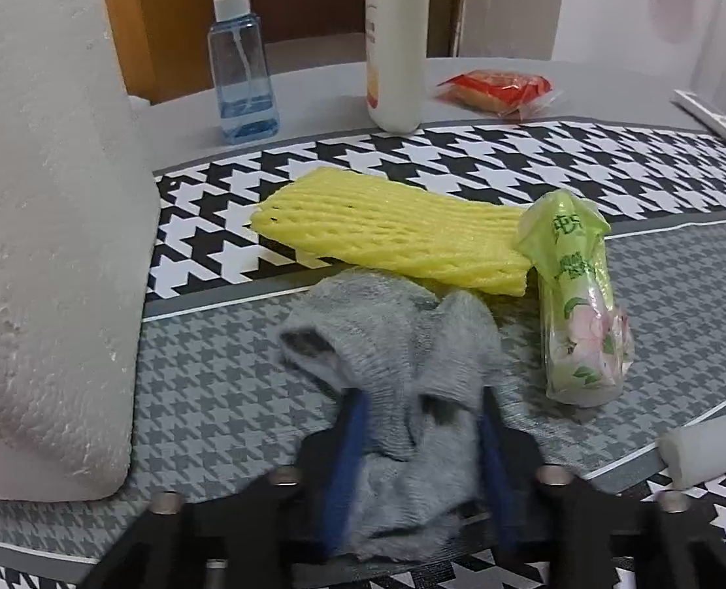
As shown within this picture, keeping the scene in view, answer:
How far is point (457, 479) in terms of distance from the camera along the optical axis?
0.100 metres

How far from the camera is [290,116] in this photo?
0.914 ft

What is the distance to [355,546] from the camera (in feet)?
0.321

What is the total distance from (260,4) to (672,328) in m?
3.798

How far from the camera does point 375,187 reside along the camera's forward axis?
16.9 cm

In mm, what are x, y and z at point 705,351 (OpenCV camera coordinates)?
(151, 26, 130)

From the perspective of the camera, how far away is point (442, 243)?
0.138 metres

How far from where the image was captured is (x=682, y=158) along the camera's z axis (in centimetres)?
23.8

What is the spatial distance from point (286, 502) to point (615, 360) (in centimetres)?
10.6

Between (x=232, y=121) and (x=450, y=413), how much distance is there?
23.5 cm

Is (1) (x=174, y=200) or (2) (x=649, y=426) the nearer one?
(2) (x=649, y=426)

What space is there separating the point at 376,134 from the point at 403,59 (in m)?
0.056

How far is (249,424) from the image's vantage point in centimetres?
13.1

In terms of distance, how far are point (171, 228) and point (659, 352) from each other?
24.7cm

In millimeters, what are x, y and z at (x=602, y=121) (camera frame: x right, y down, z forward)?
(195, -147, 269)

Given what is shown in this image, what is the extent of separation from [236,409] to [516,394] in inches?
3.90

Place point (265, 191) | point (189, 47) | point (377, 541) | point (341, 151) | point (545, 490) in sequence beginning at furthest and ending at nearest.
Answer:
point (189, 47)
point (341, 151)
point (265, 191)
point (377, 541)
point (545, 490)

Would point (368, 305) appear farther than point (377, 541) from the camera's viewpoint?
Yes

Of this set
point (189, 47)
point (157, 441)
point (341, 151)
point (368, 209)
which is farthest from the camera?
point (189, 47)

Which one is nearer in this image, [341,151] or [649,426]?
[649,426]

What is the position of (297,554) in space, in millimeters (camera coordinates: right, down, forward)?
(-15, 50, 66)

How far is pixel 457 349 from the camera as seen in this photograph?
0.391 feet

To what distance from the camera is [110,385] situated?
0.397ft
